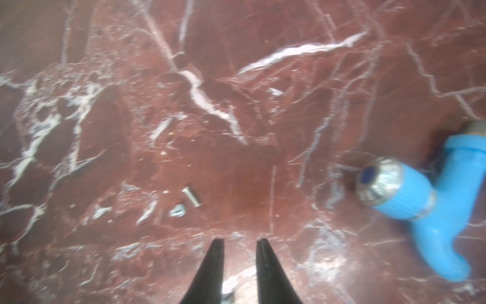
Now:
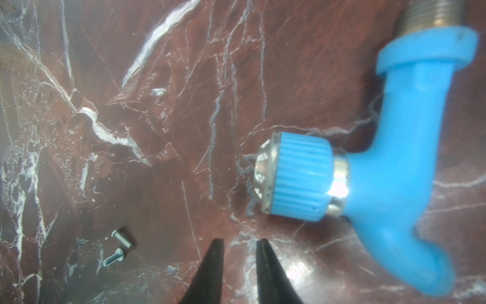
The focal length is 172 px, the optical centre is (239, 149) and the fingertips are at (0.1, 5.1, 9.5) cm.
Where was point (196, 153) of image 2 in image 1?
[295, 149]
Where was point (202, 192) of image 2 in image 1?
[291, 180]
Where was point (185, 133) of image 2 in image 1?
[290, 132]
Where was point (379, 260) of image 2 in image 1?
[426, 255]
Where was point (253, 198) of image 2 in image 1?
[335, 196]
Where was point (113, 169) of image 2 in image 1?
[201, 133]
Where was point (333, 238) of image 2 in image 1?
[388, 239]
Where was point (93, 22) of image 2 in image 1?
[227, 13]
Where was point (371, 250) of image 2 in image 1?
[423, 248]
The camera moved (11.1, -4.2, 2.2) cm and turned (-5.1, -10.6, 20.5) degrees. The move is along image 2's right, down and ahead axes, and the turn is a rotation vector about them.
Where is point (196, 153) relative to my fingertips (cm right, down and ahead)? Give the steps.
In image 1: (295, 149)
Lens distortion: small
With the camera's turn undone = (295, 149) rotated by (5.1, 10.6, -20.5) degrees = (326, 106)
Disparity in x = 326 − 196 = 130 px
Pixels from centre = 326 − 239 = 87 px
Depth = (focal length × move right − pixels from centre × move ahead) / disparity = (172 × 11.1 − 87 × 2.2) / 130 = (1909.2 − 191.4) / 130 = 1717.8 / 130 = 13.2 cm
Right of the camera = (x − centre x) × depth / focal length = (196 − 239) × 13.2 / 172 = -3.3 cm
Down from the camera = (y − centre y) × depth / focal length = (153 − 149) × 13.2 / 172 = 0.3 cm
From the fingertips = (right, down, depth) − fingertips = (-3.3, 0.3, 13.2) − (0.1, 5.1, 9.5) = (-3.4, -4.8, 3.7) cm
Is that point where the fingertips would close? no
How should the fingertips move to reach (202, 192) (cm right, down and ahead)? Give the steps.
In image 1: (291, 180)
Lens distortion: small
With the camera's turn undone = (291, 180) rotated by (5.1, 10.6, -20.5) degrees = (333, 139)
Disparity in x = 333 − 202 = 131 px
Pixels from centre = 333 − 239 = 94 px
Depth = (focal length × move right − pixels from centre × move ahead) / disparity = (172 × 11.1 − 94 × 2.2) / 131 = (1909.2 − 206.8) / 131 = 1702.4 / 131 = 13.0 cm
Right of the camera ≈ -2.8 cm
Down from the camera ≈ 3.0 cm
From the fingertips = (right, down, depth) − fingertips = (-2.8, 3.0, 13.0) − (0.1, 5.1, 9.5) = (-2.9, -2.1, 3.5) cm
Is that point where the fingertips would close? no
